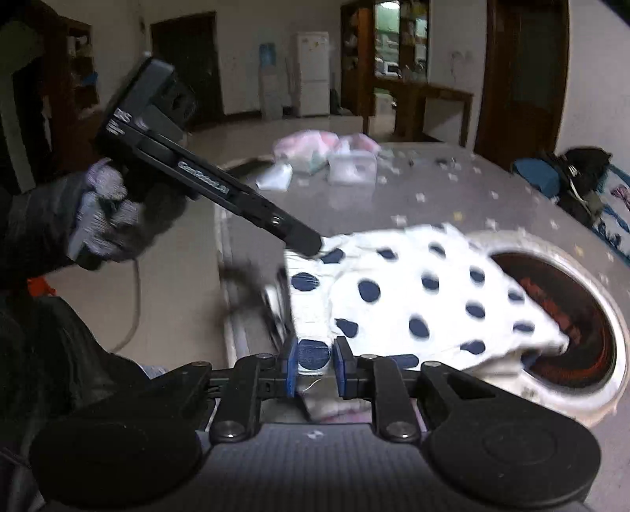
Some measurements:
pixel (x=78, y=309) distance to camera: 52.8 in
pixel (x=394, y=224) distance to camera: 15.8 in
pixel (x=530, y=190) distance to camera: 21.2 in
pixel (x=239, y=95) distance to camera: 162.4 in
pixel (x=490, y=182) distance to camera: 21.5 in
